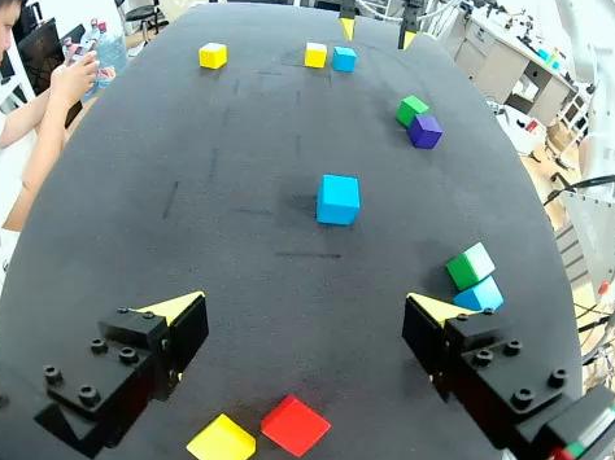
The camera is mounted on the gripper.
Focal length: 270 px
If a sonar at the camera pinged, whose echo would come back last, the yellow cube at [212, 55] or the blue cube at [339, 195]?
the yellow cube
Knock the yellow cube at [212, 55] into the blue cube at [339, 195]: which way does the blue cube at [339, 195] go on camera, right or left?
right
Which direction, left or right as seen by the camera, moves the yellow cube at [212, 55] horizontally farther from the blue cube at [339, 195]?
left
Which way should the purple cube at [426, 130] be pushed to move it toward the middle of the photo, left or right?
left
